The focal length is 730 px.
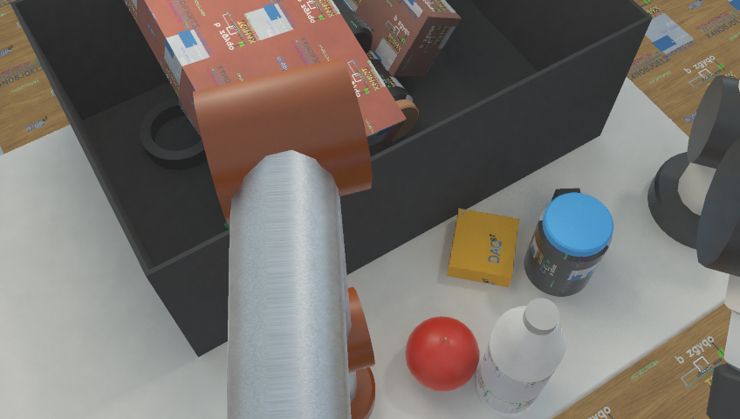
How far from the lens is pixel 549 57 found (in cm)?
100.6

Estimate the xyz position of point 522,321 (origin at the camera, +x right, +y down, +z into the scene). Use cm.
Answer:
(13.7, 10.1, 65.8)

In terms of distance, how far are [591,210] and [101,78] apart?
2.136 ft

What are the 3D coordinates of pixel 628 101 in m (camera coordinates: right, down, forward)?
(0.363, -0.151, 1.024)

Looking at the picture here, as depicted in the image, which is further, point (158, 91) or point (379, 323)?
point (158, 91)

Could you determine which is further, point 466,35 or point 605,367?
point 466,35

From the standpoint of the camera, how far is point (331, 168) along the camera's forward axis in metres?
0.371

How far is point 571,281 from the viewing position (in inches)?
32.75

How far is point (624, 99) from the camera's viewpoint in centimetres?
102.6

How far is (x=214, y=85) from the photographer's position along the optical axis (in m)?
0.736

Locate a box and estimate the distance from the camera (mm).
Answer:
(407,31), 934 mm

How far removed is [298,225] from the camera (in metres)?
0.345

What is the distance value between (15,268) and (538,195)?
0.666 m

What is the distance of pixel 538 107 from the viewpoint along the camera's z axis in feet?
2.703

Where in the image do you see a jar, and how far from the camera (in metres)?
[568, 243], 0.778 metres

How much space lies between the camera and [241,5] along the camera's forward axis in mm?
782

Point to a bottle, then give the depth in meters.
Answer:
(520, 358), 0.667 meters

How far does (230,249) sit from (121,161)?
681mm

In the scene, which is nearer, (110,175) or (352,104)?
(352,104)

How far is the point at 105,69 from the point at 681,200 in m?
0.759
